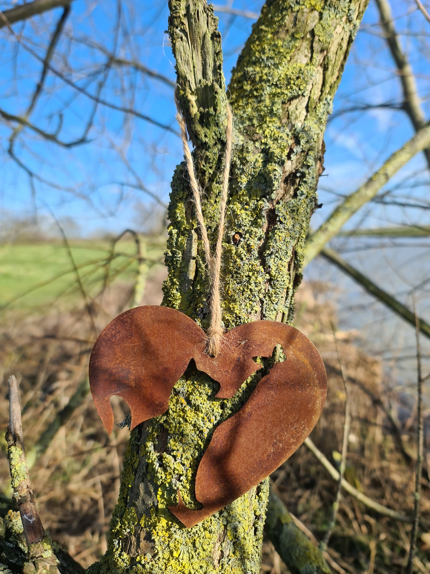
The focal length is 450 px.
Side to side, the width of the rusty metal heart ornament is about 0.095 m.
Ranking the thin twig near [343, 450] and the rusty metal heart ornament by depth, the farther comes out as the thin twig.
